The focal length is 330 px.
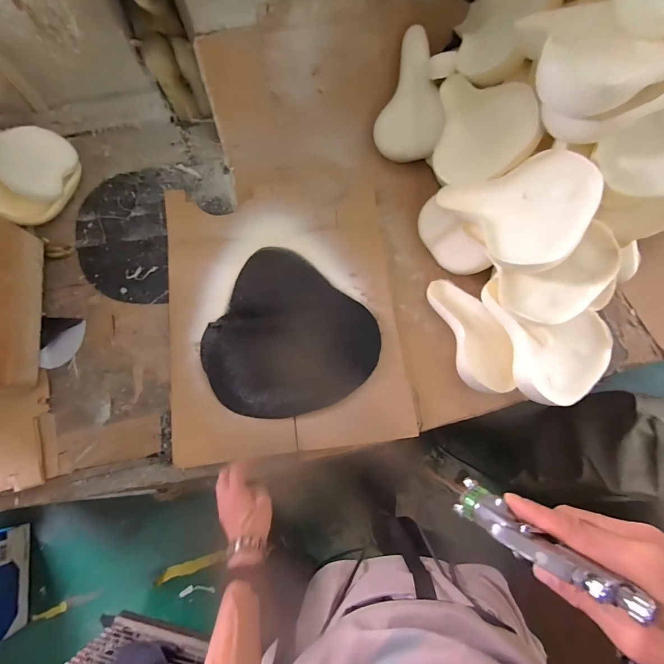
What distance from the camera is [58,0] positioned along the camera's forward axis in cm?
62.4

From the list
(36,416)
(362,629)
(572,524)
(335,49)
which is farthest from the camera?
(335,49)

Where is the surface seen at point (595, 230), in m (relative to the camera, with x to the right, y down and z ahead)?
(0.435, -0.167, 0.548)

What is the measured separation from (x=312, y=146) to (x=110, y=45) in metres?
0.464

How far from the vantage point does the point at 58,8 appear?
63.2 centimetres

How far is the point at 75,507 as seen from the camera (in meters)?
1.312

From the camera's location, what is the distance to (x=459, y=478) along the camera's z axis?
143.2 cm

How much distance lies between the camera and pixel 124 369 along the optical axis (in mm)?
681

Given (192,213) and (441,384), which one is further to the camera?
(192,213)

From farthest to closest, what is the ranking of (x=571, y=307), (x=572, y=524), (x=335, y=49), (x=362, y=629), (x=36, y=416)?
(x=335, y=49)
(x=36, y=416)
(x=571, y=307)
(x=362, y=629)
(x=572, y=524)

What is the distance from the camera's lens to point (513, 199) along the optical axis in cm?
58.2

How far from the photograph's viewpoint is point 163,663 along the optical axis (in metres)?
0.964

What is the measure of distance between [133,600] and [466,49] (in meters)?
2.043

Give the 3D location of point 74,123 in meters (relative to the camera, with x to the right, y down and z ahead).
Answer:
(-0.633, -0.514, 0.816)

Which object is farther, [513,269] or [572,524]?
[513,269]

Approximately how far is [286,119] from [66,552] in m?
1.726

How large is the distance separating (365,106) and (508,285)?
58.0 centimetres

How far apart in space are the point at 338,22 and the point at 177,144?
18.25 inches

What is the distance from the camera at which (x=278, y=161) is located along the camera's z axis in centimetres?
83.7

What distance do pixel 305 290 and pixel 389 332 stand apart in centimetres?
19.9

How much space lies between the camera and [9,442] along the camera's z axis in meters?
0.623

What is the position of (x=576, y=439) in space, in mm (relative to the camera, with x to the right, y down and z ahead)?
(711, 313, 963)

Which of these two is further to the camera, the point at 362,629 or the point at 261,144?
the point at 261,144
